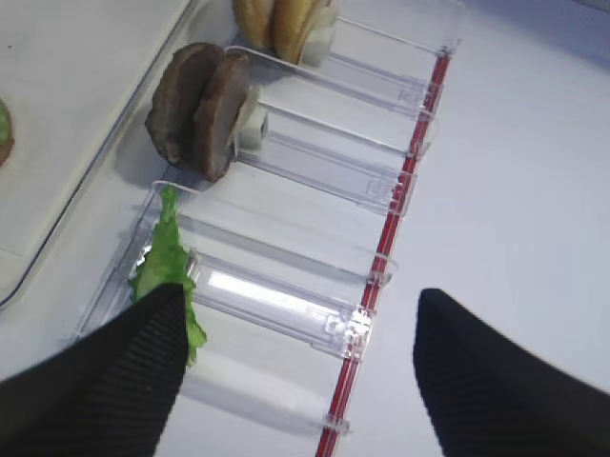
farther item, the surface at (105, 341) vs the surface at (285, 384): The surface at (285, 384).
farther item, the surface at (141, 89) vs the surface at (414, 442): The surface at (141, 89).
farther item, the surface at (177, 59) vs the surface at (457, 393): The surface at (177, 59).
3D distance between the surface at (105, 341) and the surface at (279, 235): 27.0 centimetres.
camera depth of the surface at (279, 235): 35.5 centimetres.
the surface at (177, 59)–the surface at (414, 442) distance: 29.2 centimetres.
